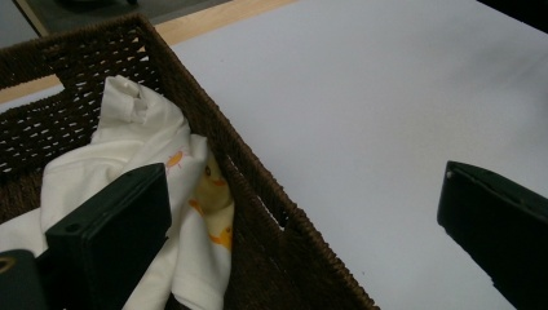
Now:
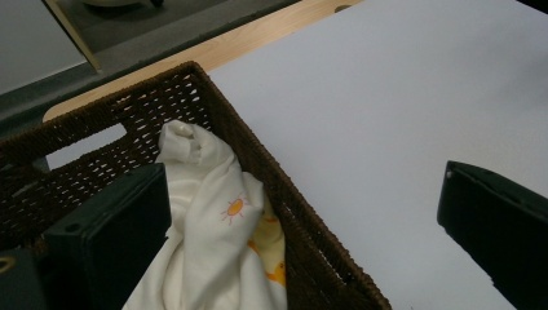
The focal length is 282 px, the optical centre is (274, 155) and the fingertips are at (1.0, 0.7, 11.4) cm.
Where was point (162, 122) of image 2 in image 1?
[106, 80]
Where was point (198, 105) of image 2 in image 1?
[148, 66]
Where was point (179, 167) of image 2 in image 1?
[123, 128]
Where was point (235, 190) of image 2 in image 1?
[178, 145]
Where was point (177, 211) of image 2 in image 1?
[114, 168]
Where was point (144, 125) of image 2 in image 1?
[84, 82]
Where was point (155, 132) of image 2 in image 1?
[99, 92]
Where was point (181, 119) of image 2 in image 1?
[128, 78]
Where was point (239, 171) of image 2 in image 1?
[187, 132]
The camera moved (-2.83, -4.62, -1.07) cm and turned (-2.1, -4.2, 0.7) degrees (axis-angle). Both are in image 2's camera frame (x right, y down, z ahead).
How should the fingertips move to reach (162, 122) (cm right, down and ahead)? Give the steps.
Same point in image 1: (106, 80)
Lens distortion: small
With the camera's turn undone = (106, 80) rotated by (2.1, 4.2, -0.7) degrees = (130, 74)
Parallax in y = 74 − 122 = -48 px
Pixels from centre = 74 − 155 = -81 px
Depth = (focal length × move down − pixels from centre × move ahead) / parallax = (282 × (-4.62) − (-81) × (-1.07)) / (-48) = (-1302.84 − 86.67) / (-48) = -1389.51 / (-48) = 28.9 cm
Right of the camera = (x − centre x) × depth / focal length = (162 − 274) × 28.9 / 282 = -11.5 cm
Down from the camera = (y − centre y) × depth / focal length = (122 − 155) × 28.9 / 282 = -3.4 cm
Offset = (right, down, depth) − fingertips = (-11.5, -3.4, 28.9) − (1.0, 0.7, 11.4) = (-12.5, -4.1, 17.5) cm
Between the fingers? no
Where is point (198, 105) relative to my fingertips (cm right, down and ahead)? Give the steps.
Same point in image 1: (148, 66)
Lens distortion: small
With the camera's turn undone = (148, 66) rotated by (2.1, 4.2, -0.7) degrees = (170, 59)
Parallax in y = 59 − 105 = -46 px
Pixels from centre = 59 − 155 = -96 px
Depth = (focal length × move down − pixels from centre × move ahead) / parallax = (282 × (-4.62) − (-96) × (-1.07)) / (-46) = (-1302.84 − 102.72) / (-46) = -1405.56 / (-46) = 30.6 cm
Right of the camera = (x − centre x) × depth / focal length = (198 − 274) × 30.6 / 282 = -8.2 cm
Down from the camera = (y − centre y) × depth / focal length = (105 − 155) × 30.6 / 282 = -5.4 cm
Offset = (right, down, depth) − fingertips = (-8.2, -5.4, 30.6) − (1.0, 0.7, 11.4) = (-9.2, -6.1, 19.2) cm
Between the fingers? no
